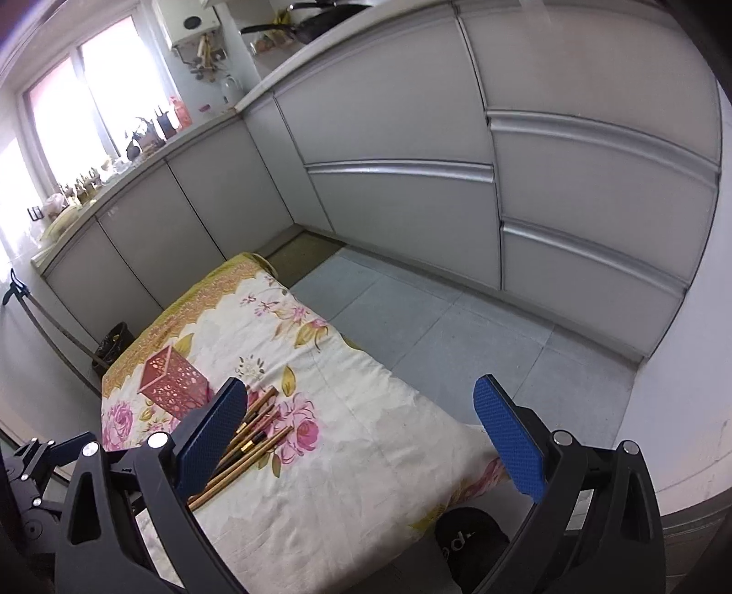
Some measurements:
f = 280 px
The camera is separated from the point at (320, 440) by 0.292 m.
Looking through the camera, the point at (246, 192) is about 1.184 m away.
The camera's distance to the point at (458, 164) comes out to 0.500 m.
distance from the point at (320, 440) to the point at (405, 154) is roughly 0.597 m
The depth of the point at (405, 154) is 0.583 m.
